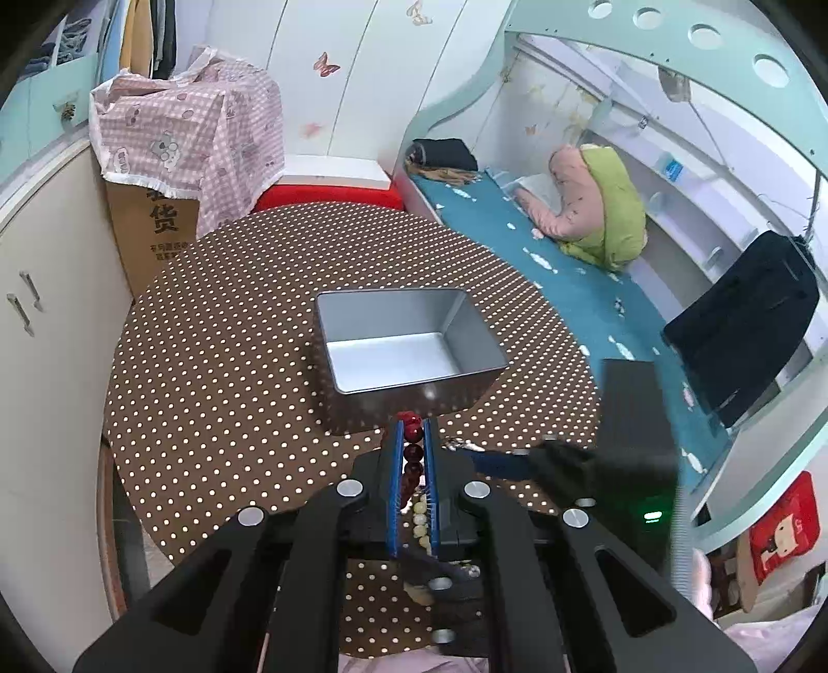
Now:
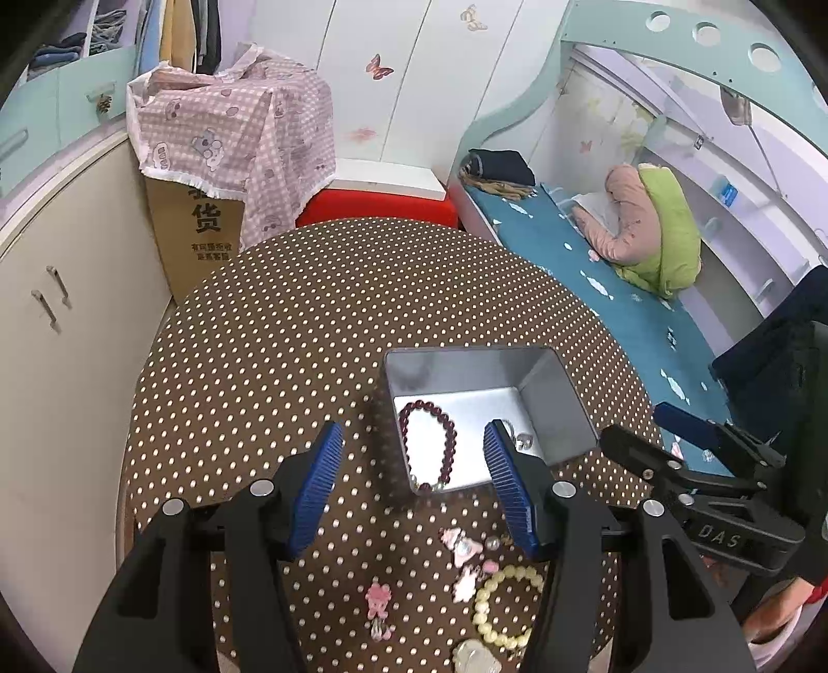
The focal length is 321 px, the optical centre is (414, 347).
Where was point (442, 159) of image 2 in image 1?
[387, 150]
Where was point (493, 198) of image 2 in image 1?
[437, 184]
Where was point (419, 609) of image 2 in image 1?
hidden
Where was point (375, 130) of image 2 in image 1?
[322, 125]
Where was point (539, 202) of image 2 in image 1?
[483, 186]
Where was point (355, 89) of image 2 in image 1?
[303, 87]
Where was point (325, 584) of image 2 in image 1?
[276, 500]
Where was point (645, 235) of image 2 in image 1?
[587, 211]
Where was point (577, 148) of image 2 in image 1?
[522, 133]
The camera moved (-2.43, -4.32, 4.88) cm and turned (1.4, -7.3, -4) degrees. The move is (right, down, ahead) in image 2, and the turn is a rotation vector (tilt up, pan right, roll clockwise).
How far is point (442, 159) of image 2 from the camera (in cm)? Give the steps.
Same point in image 1: (387, 150)
Lens distortion: too large to triangulate
Estimated depth ~ 147.4 cm
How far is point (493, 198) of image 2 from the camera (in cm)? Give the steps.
Same point in image 1: (437, 184)
Lens distortion: too large to triangulate
Estimated depth ~ 133.7 cm
